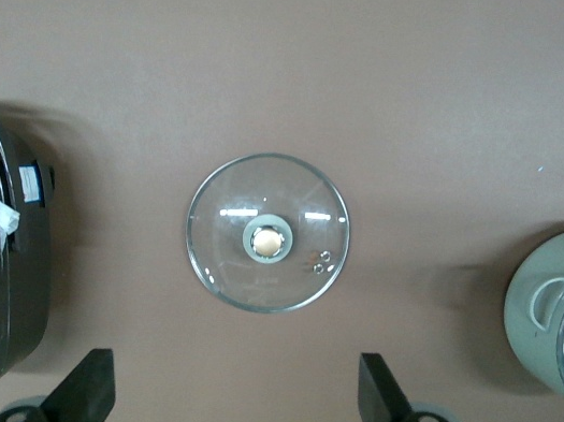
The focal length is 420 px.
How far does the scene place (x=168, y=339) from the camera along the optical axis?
0.635 m

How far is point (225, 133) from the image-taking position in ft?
1.968

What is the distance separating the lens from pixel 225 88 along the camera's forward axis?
59.2 centimetres

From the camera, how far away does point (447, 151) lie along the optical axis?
0.610m

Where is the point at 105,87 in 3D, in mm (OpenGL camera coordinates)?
(-253, 178, -588)

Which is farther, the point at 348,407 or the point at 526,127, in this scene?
the point at 348,407

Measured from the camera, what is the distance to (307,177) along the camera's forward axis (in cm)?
60.9

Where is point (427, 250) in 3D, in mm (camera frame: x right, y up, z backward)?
(215, -59, -627)

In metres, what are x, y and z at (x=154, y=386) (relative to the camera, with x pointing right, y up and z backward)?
(-0.203, -0.277, -0.643)

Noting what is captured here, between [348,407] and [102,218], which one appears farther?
[348,407]

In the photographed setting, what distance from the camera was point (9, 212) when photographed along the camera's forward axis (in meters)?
0.453

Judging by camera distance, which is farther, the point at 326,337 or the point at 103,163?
the point at 326,337

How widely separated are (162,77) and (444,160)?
421mm

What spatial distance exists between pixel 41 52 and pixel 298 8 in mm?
370

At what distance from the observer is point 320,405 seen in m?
0.652

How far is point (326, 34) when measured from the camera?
23.12 inches

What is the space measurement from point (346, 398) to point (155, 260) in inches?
14.49

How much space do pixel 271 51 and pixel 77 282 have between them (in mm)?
450

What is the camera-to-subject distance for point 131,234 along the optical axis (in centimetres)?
61.4

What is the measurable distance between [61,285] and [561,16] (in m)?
0.818

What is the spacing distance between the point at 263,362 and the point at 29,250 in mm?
370
